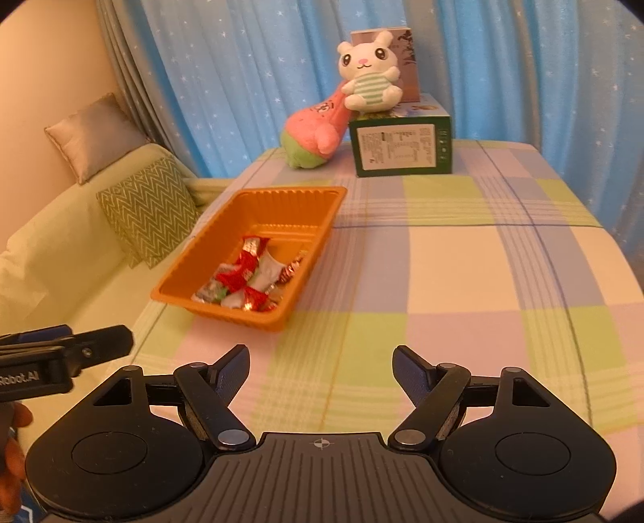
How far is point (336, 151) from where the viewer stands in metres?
0.74

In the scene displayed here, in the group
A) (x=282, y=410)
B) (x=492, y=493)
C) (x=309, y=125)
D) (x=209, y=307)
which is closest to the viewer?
(x=492, y=493)

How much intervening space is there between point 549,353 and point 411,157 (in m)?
0.45

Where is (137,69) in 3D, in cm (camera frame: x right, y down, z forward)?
(-92.2, -105.0, 102.7)

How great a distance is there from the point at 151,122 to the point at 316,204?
54.15 inches

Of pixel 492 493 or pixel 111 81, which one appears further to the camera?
pixel 111 81

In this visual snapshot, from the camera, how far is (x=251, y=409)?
0.31 metres

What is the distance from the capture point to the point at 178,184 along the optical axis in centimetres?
123.3

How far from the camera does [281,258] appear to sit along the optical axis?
479 mm

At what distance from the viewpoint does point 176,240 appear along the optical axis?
4.061 ft

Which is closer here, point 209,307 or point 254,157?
point 209,307

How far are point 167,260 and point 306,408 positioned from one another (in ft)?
3.62

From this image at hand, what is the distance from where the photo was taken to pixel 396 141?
546 mm

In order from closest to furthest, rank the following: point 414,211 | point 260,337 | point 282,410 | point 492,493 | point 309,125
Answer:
point 492,493 < point 282,410 < point 260,337 < point 414,211 < point 309,125

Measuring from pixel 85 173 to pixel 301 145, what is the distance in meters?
1.10

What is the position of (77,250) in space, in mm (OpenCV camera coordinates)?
(-1063, -122, 995)

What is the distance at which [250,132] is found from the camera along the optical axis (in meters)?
1.17

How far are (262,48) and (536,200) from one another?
956 millimetres

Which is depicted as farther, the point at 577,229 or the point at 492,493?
the point at 577,229

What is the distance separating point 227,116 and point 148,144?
48.5 centimetres

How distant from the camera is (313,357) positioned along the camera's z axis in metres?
0.34

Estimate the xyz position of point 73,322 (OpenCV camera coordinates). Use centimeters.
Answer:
(-114.7, 20.4, 103.1)

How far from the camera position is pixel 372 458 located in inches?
2.02
